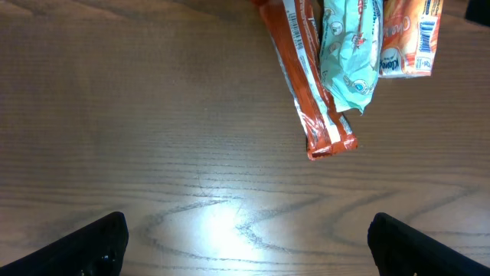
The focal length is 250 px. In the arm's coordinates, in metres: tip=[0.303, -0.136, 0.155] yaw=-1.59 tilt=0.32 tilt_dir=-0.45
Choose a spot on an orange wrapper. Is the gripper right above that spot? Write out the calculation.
Orange wrapper: pixel (286, 14)
Spot straight below the gripper: (224, 144)
Gap right in the picture ≈ 0.053 m
Gap up in the picture ≈ 0.118 m
Picture right, in the arm's axes = (cos(yaw), sin(yaw)) = (cos(-1.59), sin(-1.59)) = (-0.019, -1.000)
Picture up, in the arm's axes = (-sin(yaw), cos(yaw)) = (1.000, -0.019)
Move = gap right · picture right + gap up · picture up = 0.053 · (-0.019, -1.000) + 0.118 · (1.000, -0.019) = (0.117, -0.055) m
Goal = tip + move = (0.303, -0.136) + (0.117, -0.055) = (0.420, -0.191) m
Length of the move = √(0.117² + (-0.055)²) = 0.129 m
Lined up (within 0.02 m)? 0.129 ≥ 0.02, so no
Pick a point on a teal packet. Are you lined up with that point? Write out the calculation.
Teal packet: pixel (353, 16)
Spot straight below the gripper: (224, 144)
Gap right in the picture ≈ 0.105 m
Gap up in the picture ≈ 0.115 m
Picture right, in the arm's axes = (cos(yaw), sin(yaw)) = (cos(-1.59), sin(-1.59)) = (-0.019, -1.000)
Picture up, in the arm's axes = (-sin(yaw), cos(yaw)) = (1.000, -0.019)
Move = gap right · picture right + gap up · picture up = 0.105 · (-0.019, -1.000) + 0.115 · (1.000, -0.019) = (0.113, -0.107) m
Goal = tip + move = (0.303, -0.136) + (0.113, -0.107) = (0.416, -0.243) m
Length of the move = √(0.113² + (-0.107)²) = 0.156 m
Lined up (within 0.02 m)? 0.156 ≥ 0.02, so no
